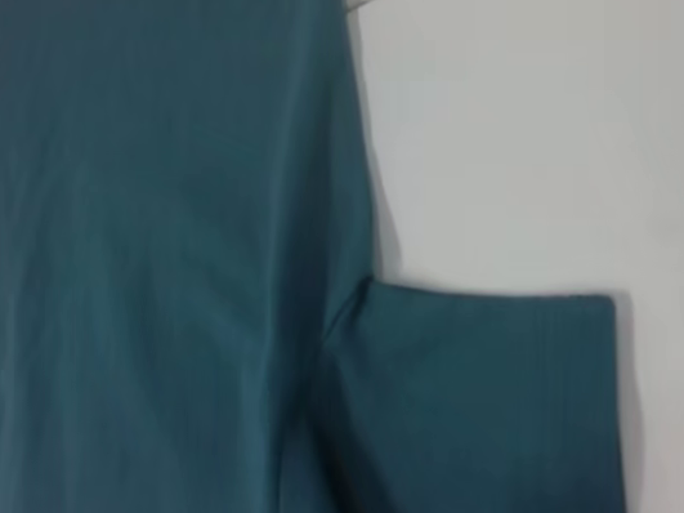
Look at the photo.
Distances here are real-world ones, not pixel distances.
The spot at pixel x=318, y=94 to the spot at pixel x=544, y=396, how far? 15.1 cm.
The spot at pixel x=665, y=384 to the spot at pixel x=354, y=239, how far? 11.1 cm.
The spot at pixel x=323, y=373 to the spot at pixel x=603, y=392, how far? 8.9 cm.
Is the spot at pixel x=603, y=392 nearer than 34 cm to the camera or not? Return a boolean. True
From where the camera stands, is the spot at pixel x=665, y=384 or the spot at pixel x=54, y=387 closer? The spot at pixel x=665, y=384.
distance camera the spot at pixel x=318, y=94 31.0 cm.
